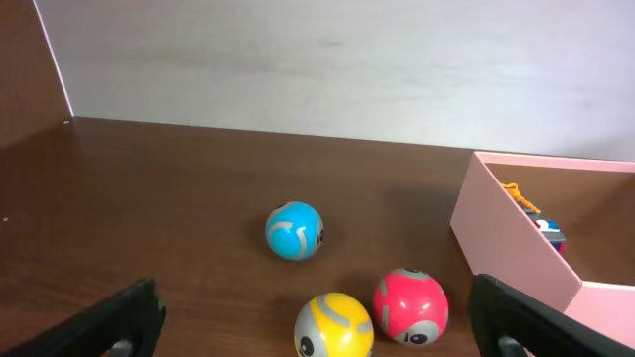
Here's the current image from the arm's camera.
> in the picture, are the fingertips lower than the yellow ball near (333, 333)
no
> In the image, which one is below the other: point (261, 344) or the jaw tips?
point (261, 344)
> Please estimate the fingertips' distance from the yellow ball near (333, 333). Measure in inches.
roughly 5.6 inches
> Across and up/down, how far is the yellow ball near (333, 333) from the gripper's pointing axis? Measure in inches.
right 0.4 inches, down 4.6 inches
